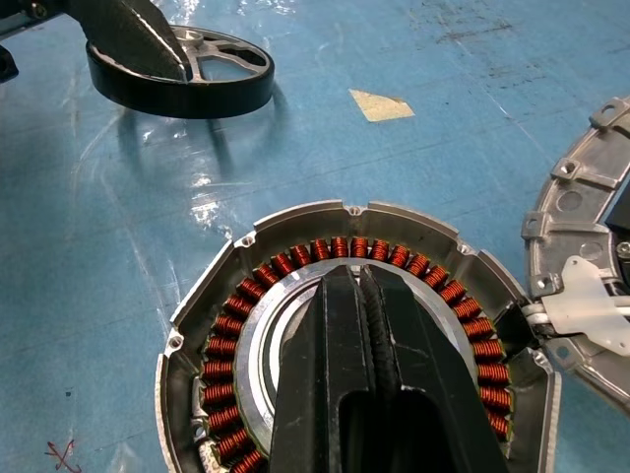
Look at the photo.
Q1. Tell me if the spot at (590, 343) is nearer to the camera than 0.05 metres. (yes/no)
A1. no

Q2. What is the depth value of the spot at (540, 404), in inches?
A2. 3.6 inches

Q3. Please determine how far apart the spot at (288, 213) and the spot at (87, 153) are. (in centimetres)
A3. 11.6 centimetres

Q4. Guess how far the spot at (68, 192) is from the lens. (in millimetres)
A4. 164 millimetres

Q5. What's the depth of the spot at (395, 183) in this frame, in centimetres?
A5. 16.8 centimetres

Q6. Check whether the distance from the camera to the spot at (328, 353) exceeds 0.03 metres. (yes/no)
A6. yes

